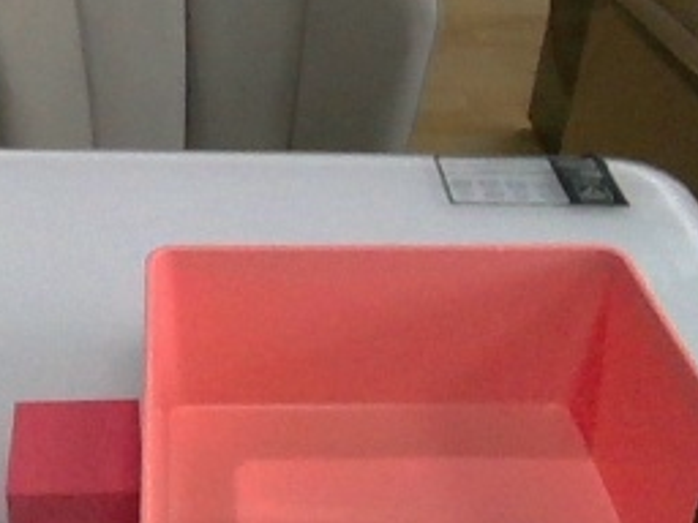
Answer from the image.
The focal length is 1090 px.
Need depth of pixel [344, 407] from the camera. No need to be exact. Spell it out.
twenty-five inches
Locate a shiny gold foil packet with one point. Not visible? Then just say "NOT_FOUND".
NOT_FOUND
How far is it from pixel [99, 118] over to the small label at pixel [524, 178]? No need to be exact. Spell it out. Not visible? Then just say "NOT_FOUND".
nineteen inches
